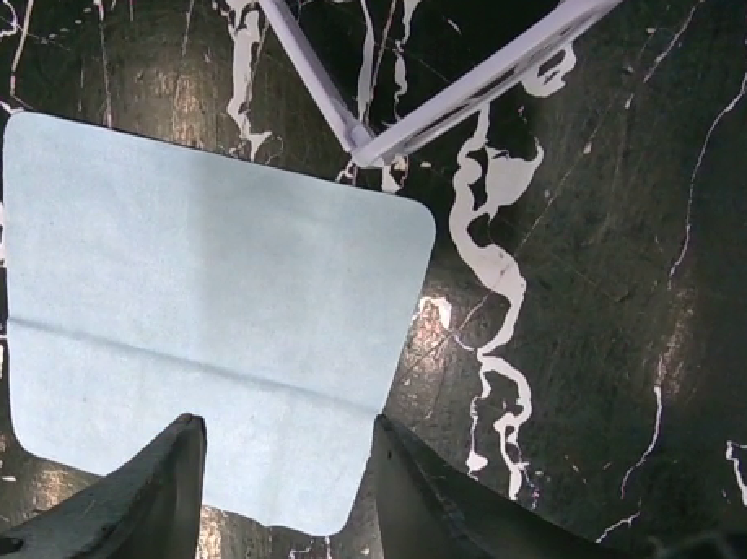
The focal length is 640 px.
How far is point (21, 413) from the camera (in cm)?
25.1
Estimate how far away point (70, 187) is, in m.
0.207
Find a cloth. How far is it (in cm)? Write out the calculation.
Position in the image: (209, 294)
Opposite edges: (7, 285), (392, 375)
Size in pixels = √((392 - 7)² + (375 - 285)²) = 395 px
Actual size ≈ 14.0 cm
Distance from the camera = focal length · actual size / size in pixels = 640 · 14.0 / 395 = 22.7 cm
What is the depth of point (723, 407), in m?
0.199
